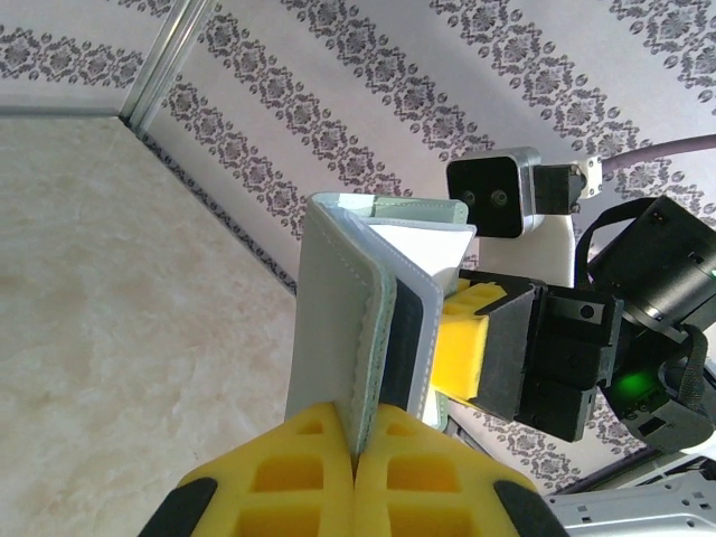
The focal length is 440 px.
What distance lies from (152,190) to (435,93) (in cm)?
44.3

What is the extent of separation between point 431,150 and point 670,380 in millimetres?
471

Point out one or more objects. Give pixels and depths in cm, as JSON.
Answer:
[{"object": "dark strip", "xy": [410, 336], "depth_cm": 8.7}]

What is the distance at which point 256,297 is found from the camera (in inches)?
25.86

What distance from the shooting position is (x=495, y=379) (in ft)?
0.587

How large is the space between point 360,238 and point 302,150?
26.24 inches

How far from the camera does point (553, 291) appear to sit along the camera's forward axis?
8.39 inches

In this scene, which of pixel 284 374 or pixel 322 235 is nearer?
pixel 322 235

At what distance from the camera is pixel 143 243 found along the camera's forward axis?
57.5cm

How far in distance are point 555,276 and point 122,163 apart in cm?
64.2

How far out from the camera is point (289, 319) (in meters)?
0.673

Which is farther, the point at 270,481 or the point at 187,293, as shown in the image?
the point at 187,293

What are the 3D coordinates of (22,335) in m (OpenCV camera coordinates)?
(-0.299, 0.057, 0.397)

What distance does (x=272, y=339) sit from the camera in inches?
24.34

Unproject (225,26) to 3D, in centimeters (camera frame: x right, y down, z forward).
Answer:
(-20.0, -39.2, 69.6)

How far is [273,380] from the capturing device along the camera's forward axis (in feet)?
1.858

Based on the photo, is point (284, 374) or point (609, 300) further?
point (284, 374)

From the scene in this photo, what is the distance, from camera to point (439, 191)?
2.207ft
